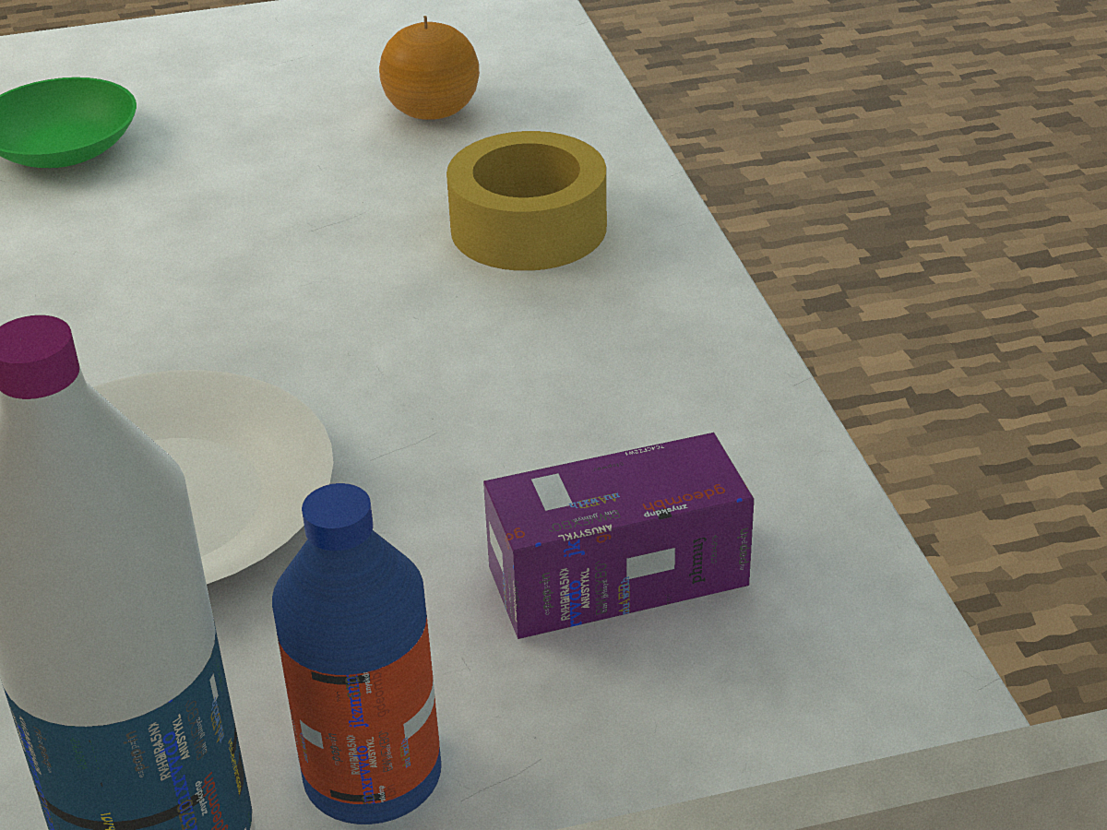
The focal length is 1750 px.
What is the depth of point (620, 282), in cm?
120.6
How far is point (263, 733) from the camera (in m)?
0.890
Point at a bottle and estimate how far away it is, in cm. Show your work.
Pixel: (357, 664)
Edge pixels: (281, 661), (429, 645)
Size in pixels = √((429 - 281)² + (661 - 645)²) = 149 px
Actual size ≈ 6.7 cm
Distance from the camera = focal length × actual size / size in pixels = 1750 × 6.7 / 149 = 78.7 cm
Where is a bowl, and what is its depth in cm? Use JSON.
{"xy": [63, 121], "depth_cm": 140.1}
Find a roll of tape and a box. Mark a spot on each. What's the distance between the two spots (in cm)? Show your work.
Roll of tape: pixel (527, 220), depth ≈ 119.6 cm
Box: pixel (618, 534), depth ≈ 91.3 cm
Offset in the image plane ≈ 20.1 cm
Depth offset = 119.6 - 91.3 = 28.3 cm
Distance = √(offset in the image plane² + depth offset²) = √(20.1² + 28.3²) = 34.7 cm
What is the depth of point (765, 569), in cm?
97.6
